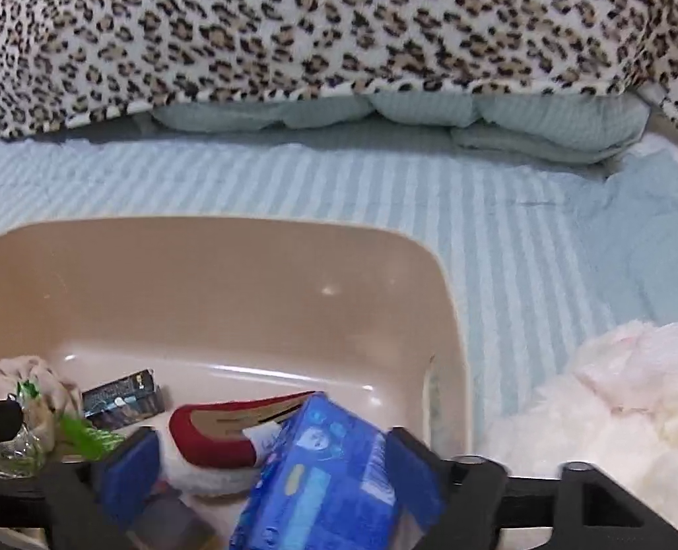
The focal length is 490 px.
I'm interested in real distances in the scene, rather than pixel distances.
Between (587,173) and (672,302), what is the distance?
0.26 metres

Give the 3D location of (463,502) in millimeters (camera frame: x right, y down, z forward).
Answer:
(23, 39, 77)

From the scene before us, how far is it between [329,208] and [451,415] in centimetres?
34.0

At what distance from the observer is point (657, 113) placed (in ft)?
1.84

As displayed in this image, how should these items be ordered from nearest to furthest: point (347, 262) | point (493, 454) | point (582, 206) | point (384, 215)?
point (493, 454) < point (347, 262) < point (384, 215) < point (582, 206)

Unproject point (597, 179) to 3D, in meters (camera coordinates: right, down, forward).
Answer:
(0.347, -0.134, 0.589)

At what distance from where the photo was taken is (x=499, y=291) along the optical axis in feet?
1.33

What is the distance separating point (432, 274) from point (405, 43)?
377mm

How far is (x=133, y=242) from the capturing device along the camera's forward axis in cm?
29.3

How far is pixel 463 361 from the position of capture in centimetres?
19.0

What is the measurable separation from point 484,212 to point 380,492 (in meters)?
0.35

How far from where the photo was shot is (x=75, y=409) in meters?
0.26

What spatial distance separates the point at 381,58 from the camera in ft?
1.74

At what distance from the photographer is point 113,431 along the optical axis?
0.915 ft

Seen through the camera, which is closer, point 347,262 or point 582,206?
point 347,262

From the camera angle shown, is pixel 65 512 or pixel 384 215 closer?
pixel 65 512

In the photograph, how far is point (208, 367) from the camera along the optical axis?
0.33 metres

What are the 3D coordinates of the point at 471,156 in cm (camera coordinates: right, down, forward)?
(17.4, -15.6, 61.9)

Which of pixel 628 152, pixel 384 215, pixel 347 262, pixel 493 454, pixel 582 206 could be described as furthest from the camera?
pixel 628 152

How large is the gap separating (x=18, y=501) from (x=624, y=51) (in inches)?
25.29

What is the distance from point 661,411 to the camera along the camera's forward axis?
19.6 cm

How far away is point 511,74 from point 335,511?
49.9 cm

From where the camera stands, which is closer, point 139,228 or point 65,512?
point 65,512
